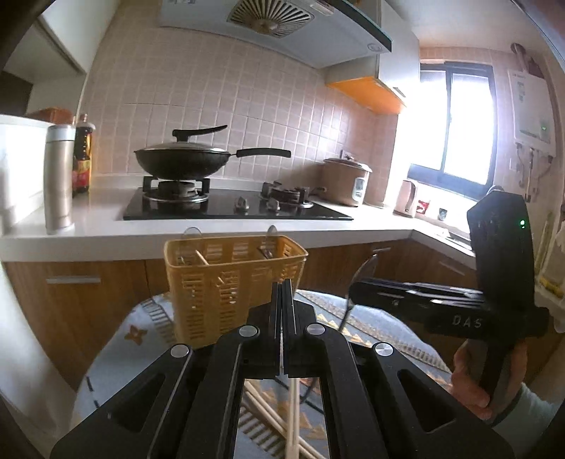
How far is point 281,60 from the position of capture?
0.864m

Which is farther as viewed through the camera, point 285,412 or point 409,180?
point 409,180

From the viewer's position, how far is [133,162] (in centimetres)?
71.9

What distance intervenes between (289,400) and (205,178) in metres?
0.657

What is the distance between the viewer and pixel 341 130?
1222 mm

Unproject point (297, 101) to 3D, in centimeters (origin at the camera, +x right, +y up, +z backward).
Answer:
(8.1, 70.8, -100.2)

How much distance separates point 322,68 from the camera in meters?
0.990

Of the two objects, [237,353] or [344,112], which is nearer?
[237,353]

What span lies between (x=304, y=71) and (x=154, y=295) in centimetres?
123.1

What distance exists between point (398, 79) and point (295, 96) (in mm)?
598

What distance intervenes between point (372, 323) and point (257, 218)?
1.226 ft

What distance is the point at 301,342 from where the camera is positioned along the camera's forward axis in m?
0.077

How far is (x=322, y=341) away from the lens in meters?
0.072

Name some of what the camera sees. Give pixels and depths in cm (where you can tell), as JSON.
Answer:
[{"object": "rice cooker", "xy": [346, 180], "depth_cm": 106.1}, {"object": "steel flask", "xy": [58, 177]}, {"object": "yellow slotted utensil basket", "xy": [233, 282], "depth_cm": 25.1}, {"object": "white kitchen counter", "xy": [212, 227], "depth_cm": 43.6}, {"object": "lidded black wok", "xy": [184, 159], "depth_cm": 49.7}, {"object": "spoon", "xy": [366, 268]}]

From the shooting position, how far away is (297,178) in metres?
1.183

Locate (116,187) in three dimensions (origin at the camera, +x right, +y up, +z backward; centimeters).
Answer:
(-66.6, 18.8, -67.1)

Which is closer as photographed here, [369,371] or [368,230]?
[369,371]

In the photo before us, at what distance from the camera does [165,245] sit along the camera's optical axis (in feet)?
0.800
